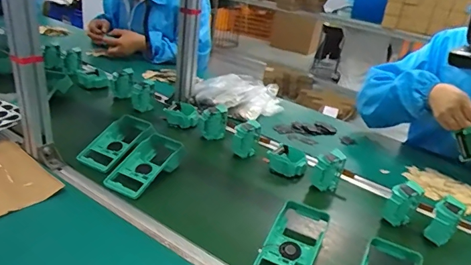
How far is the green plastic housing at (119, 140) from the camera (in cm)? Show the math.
Edges: (89, 167), (142, 119)
Physical size: about 15.8 cm
Size in pixels = sqrt((142 - 89)^2 + (167 - 119)^2) = 72 px
Focal length: about 400 px
Distance = focal length * physical size / size in pixels = 400 * 15.8 / 72 = 87.8 cm
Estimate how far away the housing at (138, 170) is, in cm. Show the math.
Edges: (120, 194), (175, 140)
Physical size: about 15.8 cm
Size in pixels = sqrt((175 - 120)^2 + (194 - 140)^2) = 77 px
Distance = focal length * physical size / size in pixels = 400 * 15.8 / 77 = 82.1 cm
